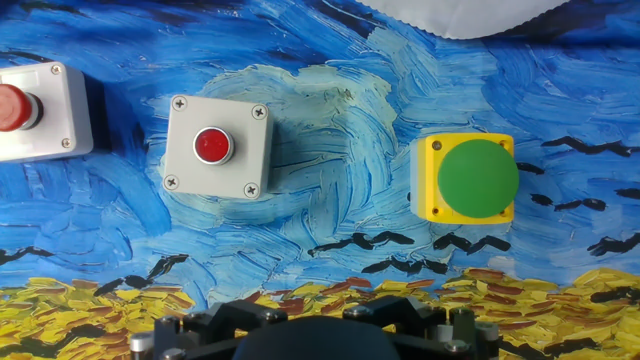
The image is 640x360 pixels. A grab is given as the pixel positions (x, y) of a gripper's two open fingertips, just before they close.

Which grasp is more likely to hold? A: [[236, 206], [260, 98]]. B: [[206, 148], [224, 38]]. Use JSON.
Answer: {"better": "A", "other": "finger_hits_object"}

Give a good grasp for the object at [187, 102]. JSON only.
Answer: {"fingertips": [[163, 142], [277, 154]]}

